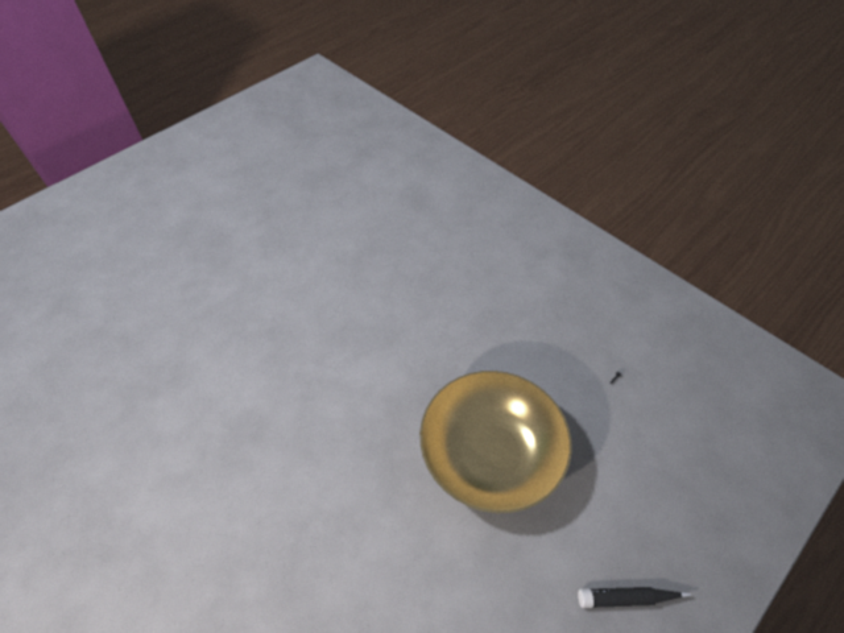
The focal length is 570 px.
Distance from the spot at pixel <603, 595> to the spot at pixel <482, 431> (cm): 21.3
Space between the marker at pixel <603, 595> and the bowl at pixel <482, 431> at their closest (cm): 9.3
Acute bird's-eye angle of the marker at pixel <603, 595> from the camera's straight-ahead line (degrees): 88
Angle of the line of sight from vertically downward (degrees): 35
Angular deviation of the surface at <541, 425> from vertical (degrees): 43
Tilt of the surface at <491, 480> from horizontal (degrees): 4
